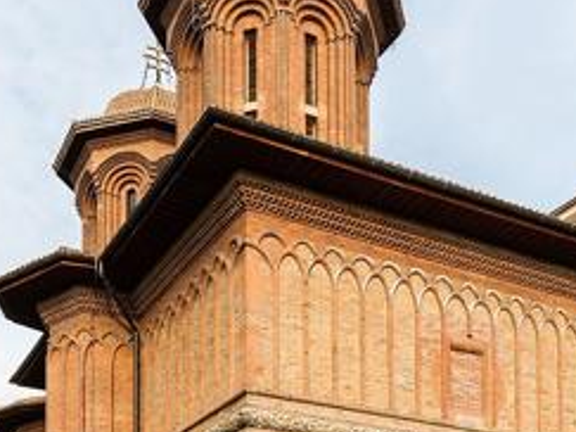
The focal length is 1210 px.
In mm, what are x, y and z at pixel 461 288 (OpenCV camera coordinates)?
(3407, 1429, 23842)

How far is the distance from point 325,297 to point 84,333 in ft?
27.5

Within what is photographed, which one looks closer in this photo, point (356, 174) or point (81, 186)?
point (356, 174)

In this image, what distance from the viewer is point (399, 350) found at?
893 inches

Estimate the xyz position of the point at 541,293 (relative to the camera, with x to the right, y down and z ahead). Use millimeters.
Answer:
(5247, 1600, 25066)

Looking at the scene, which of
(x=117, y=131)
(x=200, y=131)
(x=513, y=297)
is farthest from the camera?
(x=117, y=131)

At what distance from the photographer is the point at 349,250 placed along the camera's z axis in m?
22.5

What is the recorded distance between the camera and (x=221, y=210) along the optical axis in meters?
22.1

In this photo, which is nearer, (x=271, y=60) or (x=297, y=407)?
(x=297, y=407)

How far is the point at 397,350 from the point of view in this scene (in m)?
22.6

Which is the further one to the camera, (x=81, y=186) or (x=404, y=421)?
(x=81, y=186)

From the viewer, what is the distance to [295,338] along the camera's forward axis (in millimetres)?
21288

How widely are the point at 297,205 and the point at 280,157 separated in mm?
1074

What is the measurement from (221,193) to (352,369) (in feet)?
13.1

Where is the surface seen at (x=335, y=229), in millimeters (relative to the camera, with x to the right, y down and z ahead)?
(871, 245, 22324)

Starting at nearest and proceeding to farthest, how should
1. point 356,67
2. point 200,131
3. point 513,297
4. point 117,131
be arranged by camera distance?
point 200,131 < point 513,297 < point 356,67 < point 117,131

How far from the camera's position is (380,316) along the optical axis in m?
22.6

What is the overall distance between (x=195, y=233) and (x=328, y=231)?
2.83m

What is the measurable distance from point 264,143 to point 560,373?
8.61 meters

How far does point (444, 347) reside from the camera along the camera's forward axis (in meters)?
23.3

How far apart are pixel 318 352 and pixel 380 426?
178 cm

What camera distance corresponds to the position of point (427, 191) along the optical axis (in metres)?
22.6

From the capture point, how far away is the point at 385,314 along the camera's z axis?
22.6m
